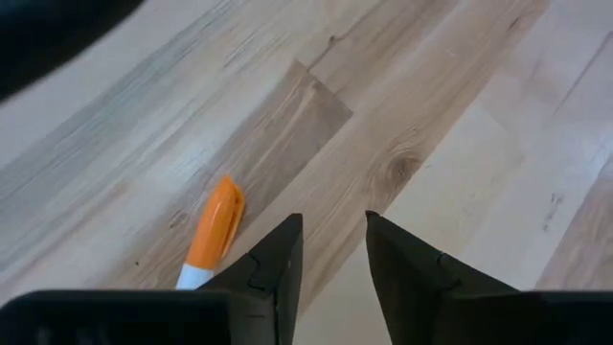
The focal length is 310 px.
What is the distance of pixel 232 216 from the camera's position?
0.136 m

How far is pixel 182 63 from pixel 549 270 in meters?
0.218

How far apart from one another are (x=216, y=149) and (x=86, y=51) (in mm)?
73

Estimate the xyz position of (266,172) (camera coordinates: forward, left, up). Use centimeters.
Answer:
(14.5, 1.9, 0.2)

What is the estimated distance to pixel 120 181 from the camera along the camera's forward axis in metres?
0.131

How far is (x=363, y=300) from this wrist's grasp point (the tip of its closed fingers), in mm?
54

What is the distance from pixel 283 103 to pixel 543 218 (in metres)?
0.156

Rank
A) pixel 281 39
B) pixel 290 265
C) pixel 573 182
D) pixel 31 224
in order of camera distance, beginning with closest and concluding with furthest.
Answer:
pixel 290 265 → pixel 31 224 → pixel 281 39 → pixel 573 182

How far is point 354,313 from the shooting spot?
14.1 cm

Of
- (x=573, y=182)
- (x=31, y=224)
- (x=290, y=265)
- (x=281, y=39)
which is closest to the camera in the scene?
(x=290, y=265)

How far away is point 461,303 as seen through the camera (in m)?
0.053

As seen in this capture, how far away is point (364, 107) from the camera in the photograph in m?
0.161

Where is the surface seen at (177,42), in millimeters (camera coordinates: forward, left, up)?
(147, 62, 63)

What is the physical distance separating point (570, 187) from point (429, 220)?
9.5 cm

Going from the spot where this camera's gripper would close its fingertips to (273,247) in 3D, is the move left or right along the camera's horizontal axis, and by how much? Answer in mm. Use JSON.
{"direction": "left", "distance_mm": 19}

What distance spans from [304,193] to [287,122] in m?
0.035

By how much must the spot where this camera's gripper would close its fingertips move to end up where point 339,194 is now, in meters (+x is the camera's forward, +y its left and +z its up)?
(0.040, -0.005, 0.010)

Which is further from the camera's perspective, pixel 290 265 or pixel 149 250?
pixel 149 250

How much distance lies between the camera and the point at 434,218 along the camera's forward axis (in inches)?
6.22

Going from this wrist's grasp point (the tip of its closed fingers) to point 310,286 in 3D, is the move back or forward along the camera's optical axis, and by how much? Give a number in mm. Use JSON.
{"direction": "forward", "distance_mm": 30}

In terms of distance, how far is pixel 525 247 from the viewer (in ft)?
0.544

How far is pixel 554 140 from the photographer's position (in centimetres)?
18.3

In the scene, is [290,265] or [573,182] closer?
[290,265]

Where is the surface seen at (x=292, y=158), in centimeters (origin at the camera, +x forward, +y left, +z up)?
(14.8, 0.8, 0.8)

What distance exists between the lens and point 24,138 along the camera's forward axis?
0.127 meters

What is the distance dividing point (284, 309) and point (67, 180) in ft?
0.376

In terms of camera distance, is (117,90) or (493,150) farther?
(493,150)
